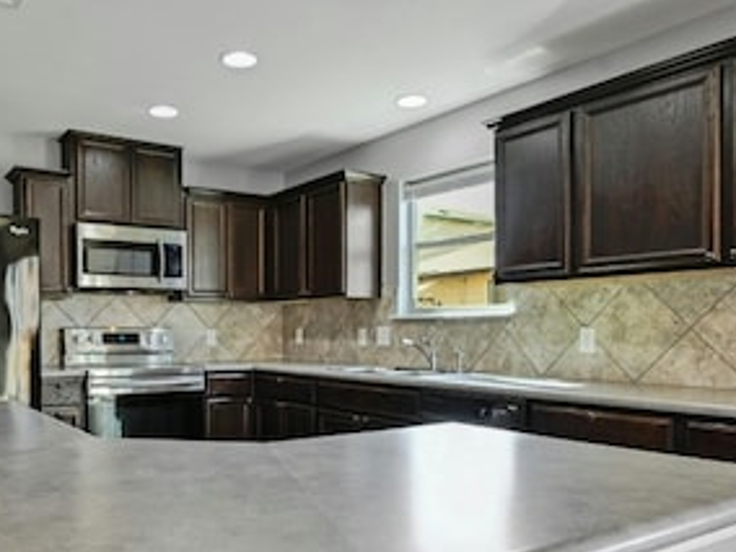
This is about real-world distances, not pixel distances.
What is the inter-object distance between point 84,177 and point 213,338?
1.53 m

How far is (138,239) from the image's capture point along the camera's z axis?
4494mm

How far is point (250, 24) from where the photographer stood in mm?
2971

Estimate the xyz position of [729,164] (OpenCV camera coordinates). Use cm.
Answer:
(123, -37, 262)

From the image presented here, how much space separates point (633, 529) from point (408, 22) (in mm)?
2543

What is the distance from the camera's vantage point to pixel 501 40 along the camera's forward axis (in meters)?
3.23

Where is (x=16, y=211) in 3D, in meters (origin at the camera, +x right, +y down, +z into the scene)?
(-2.22, -0.40, 4.24)

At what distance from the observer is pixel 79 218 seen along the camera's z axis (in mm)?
4322

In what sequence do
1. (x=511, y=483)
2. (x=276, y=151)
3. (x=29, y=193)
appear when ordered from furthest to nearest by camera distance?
(x=276, y=151) → (x=29, y=193) → (x=511, y=483)

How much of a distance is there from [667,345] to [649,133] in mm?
892

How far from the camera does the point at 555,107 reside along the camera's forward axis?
3.16m

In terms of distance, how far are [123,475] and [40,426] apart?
29.4 inches

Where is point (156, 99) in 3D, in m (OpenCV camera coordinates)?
(-1.19, -0.97, 3.86)

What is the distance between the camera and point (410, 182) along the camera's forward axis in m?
4.59

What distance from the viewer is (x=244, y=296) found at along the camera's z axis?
16.8 ft

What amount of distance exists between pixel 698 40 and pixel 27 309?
3506 mm

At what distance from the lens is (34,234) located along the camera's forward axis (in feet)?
12.8

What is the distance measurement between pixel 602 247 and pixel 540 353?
33.2 inches

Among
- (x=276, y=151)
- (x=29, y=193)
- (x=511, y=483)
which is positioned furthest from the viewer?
(x=276, y=151)

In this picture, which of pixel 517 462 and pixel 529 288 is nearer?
pixel 517 462

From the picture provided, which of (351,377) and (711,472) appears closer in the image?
(711,472)

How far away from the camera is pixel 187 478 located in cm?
101

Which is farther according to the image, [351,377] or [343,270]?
[343,270]
